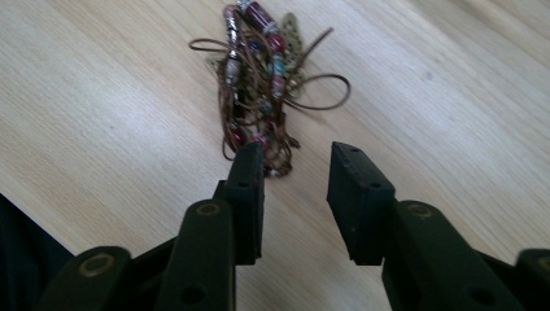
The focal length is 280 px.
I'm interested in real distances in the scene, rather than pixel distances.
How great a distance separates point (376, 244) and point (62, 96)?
159mm

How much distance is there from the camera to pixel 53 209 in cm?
14.4

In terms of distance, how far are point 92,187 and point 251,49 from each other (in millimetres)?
105

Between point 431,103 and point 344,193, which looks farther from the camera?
point 431,103

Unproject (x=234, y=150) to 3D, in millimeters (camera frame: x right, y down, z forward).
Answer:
(-19, -2, 134)

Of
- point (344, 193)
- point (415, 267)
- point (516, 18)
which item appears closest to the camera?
point (415, 267)

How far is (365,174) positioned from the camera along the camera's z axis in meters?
0.08

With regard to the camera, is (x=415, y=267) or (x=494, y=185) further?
(x=494, y=185)

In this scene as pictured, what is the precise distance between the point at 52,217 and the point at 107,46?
0.301ft

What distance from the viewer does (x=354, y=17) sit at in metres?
0.13

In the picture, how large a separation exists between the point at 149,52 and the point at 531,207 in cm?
19.8

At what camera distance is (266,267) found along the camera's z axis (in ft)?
0.46

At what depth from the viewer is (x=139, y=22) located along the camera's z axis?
0.450ft

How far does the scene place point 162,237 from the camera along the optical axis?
142 mm

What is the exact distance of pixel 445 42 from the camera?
0.13m

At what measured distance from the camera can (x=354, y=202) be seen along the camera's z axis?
0.08 metres

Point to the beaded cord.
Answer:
(260, 83)

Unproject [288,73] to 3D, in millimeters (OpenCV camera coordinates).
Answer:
(7, -38, 132)
